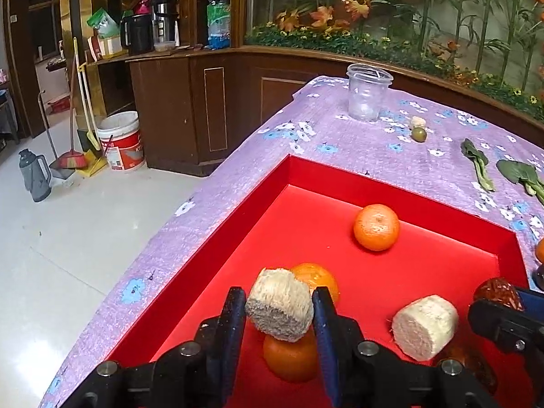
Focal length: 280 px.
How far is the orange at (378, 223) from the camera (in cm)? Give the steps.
Actual size ≈ 3.6 cm
Edges: (366, 248), (387, 206)
Size in pixels = √((387 - 366)² + (248 - 206)²) = 47 px
Distance = focal length × actual size / size in pixels = 280 × 3.6 / 47 = 21.4 cm
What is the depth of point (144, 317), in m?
0.129
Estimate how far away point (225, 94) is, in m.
1.350
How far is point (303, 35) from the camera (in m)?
1.121
